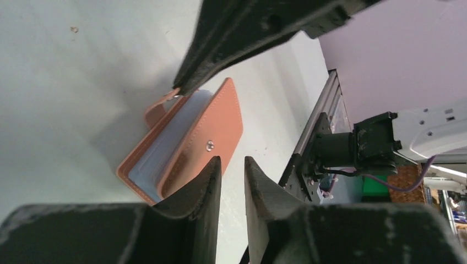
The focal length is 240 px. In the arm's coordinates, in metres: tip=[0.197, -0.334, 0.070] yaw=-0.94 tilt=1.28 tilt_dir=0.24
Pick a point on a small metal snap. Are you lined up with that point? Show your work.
Small metal snap: pixel (209, 146)
Spot straight below the gripper: (167, 165)
Gap right in the image: about 0.008 m
Gap up in the image: about 0.014 m
Image right, in the arm's axes = (cos(yaw), sin(yaw)) = (cos(-0.94), sin(-0.94)) = (0.590, -0.808)
Image up, in the arm's axes = (-sin(yaw), cos(yaw)) = (0.808, 0.590)
Move = gap right * image right + gap up * image up = 0.008 * (0.590, -0.808) + 0.014 * (0.808, 0.590) = (0.016, 0.002) m
Target = tip + move = (0.197, -0.334) + (0.016, 0.002) = (0.213, -0.332) m
Distance to move = sqrt(0.016^2 + 0.002^2) = 0.016 m
Lined up (within 0.02 m)? 0.016 < 0.02, so yes
